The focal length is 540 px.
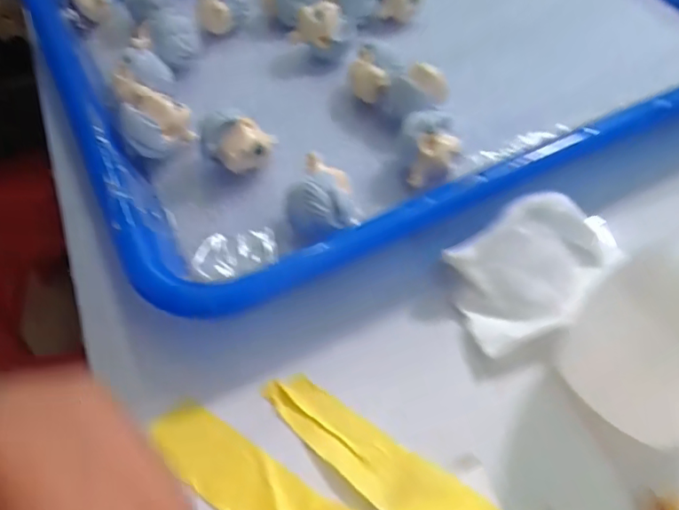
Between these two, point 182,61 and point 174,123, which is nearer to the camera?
point 174,123

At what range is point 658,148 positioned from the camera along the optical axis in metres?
0.220

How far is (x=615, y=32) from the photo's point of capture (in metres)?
0.283

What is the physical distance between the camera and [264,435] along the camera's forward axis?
167 mm

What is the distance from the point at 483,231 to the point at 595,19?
0.174m

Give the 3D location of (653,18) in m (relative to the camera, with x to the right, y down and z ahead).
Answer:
(0.166, -0.125, 0.287)

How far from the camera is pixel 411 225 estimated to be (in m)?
0.179

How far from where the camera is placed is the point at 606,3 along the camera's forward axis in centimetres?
29.0

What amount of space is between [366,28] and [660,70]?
149 mm

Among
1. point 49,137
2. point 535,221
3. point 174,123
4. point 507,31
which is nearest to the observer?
point 535,221

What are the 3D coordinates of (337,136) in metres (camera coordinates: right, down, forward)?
(-0.001, -0.051, 0.233)

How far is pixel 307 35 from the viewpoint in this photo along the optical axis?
25.4 cm

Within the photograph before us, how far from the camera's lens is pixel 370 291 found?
18.2 cm

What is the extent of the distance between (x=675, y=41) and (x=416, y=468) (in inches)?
10.13

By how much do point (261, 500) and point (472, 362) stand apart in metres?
0.077

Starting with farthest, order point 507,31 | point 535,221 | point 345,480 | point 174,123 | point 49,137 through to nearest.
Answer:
point 507,31, point 49,137, point 174,123, point 535,221, point 345,480

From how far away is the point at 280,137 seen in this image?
0.726ft

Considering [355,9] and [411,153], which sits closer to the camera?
[411,153]

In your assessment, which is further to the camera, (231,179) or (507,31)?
(507,31)

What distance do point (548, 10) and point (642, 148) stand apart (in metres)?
0.110

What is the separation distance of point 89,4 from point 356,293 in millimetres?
217

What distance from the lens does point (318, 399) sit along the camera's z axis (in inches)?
6.71

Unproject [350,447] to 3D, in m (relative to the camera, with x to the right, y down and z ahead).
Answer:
(0.003, 0.057, 0.161)
